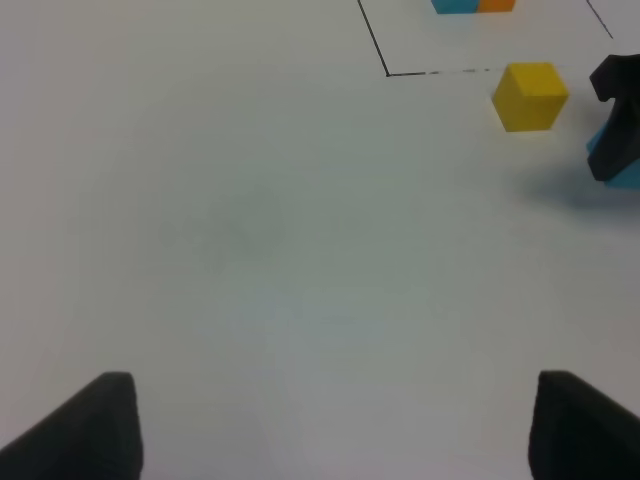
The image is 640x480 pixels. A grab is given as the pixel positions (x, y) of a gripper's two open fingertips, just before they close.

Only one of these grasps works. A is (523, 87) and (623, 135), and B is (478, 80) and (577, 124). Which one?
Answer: B

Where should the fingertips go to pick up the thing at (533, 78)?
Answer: [[500, 73], [553, 141]]

